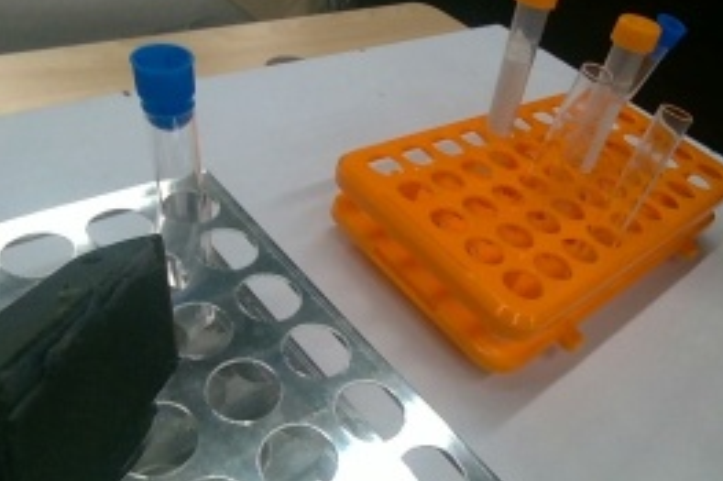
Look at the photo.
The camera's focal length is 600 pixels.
Prompt: Is the blue cap at x=163, y=59 or the orange rack at x=479, y=224 the nearer one?
Response: The closer one is the blue cap.

